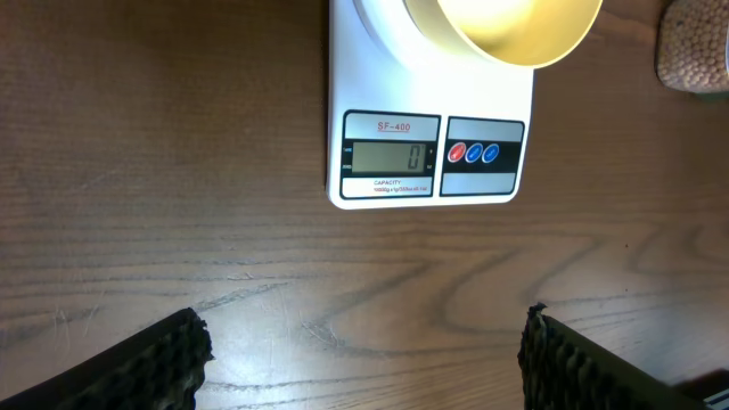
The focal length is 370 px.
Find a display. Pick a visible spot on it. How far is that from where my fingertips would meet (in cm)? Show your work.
Where the fingertips would meet: at (364, 336), depth ≈ 9.5 cm
Display: at (378, 157), depth ≈ 23.5 cm
Ahead = object depth - fingertip depth = 23.5 - 9.5 = 14.0 cm
Right of the fingertips ≈ 0.8 cm
Down from the fingertips ≈ -6.4 cm
Distance = √(ahead² + right² + down²) = √(14.0² + 0.8² + (-6.4)²) = 15.4 cm
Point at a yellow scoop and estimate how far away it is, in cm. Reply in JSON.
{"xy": [522, 33], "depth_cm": 22.8}
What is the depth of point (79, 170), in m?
0.192
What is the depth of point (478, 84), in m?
0.249
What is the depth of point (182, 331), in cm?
9.2
